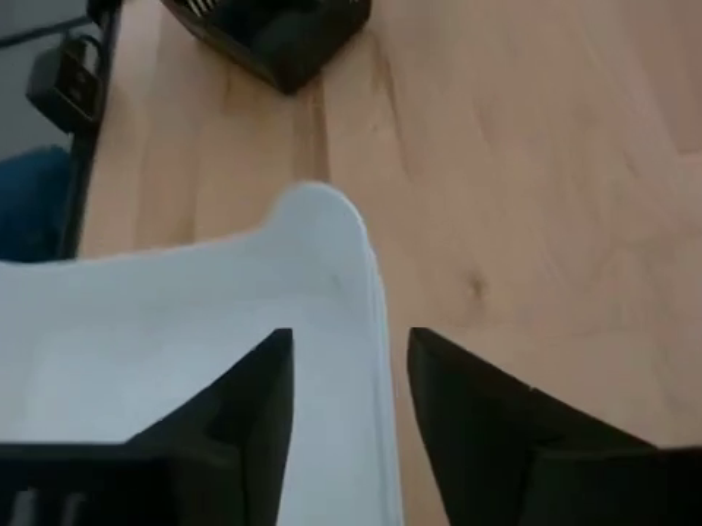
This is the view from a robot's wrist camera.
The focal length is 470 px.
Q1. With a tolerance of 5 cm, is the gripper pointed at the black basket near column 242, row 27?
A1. no

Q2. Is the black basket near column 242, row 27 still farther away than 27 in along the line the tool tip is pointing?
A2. no

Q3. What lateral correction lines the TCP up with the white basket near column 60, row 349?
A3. 16 cm to the left

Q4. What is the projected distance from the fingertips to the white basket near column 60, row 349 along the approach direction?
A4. 16 cm

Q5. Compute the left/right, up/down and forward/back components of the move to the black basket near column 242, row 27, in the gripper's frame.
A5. 6 cm to the left, 10 cm up and 32 cm forward

